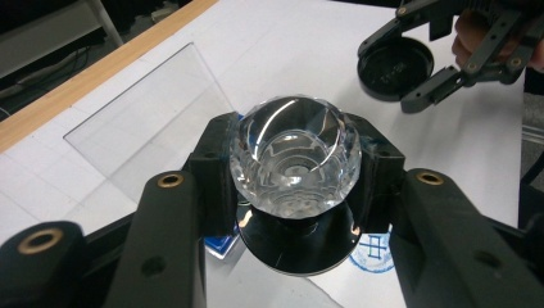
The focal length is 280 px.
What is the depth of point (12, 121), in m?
0.38
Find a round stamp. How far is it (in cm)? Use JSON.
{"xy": [371, 257], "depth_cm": 21.2}
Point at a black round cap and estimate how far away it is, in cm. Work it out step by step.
Location: (395, 64)
Opposite edges: (363, 89), (423, 44)
Span in the image = √((423 - 363)² + (89 - 44)²) = 75 px
Physical span ≈ 5.6 cm
Distance from the camera = focal length × physical span / span in the image = 280 × 5.6 / 75 = 20.9 cm
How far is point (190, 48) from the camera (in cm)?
25.9
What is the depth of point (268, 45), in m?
0.42
